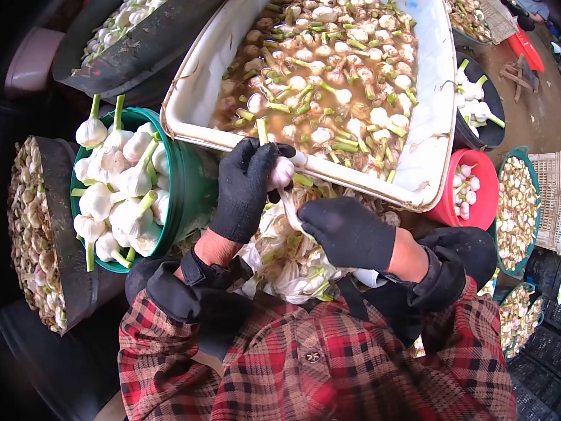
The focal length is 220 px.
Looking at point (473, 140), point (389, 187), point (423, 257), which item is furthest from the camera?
point (473, 140)

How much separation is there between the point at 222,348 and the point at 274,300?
0.14 metres

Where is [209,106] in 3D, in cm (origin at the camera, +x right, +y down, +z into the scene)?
(-15.5, -22.1, 40.7)

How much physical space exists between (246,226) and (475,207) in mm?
725

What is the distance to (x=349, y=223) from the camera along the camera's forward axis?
0.667 ft

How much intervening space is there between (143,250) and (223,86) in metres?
0.38

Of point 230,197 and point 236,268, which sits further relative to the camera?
point 236,268

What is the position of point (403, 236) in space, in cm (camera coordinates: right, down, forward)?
(13.9, 2.9, 21.6)

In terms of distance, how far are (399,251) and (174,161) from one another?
0.33 metres

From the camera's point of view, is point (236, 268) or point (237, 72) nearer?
point (236, 268)

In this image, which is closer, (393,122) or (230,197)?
(230,197)

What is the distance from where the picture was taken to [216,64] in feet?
1.16

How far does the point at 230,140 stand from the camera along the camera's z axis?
299mm

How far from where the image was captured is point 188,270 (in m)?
0.21

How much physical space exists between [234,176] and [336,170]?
0.498ft

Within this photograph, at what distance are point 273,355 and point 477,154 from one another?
751 millimetres

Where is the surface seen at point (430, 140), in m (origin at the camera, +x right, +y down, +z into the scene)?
(0.270, -0.133, 0.309)

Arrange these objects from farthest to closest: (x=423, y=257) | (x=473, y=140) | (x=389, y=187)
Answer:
(x=473, y=140) > (x=389, y=187) > (x=423, y=257)

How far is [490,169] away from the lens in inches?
16.16

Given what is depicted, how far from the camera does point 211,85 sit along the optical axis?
14.85 inches

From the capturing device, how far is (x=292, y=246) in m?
0.37

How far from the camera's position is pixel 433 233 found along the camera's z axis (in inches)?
13.37

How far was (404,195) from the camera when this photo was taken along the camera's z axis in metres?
0.30
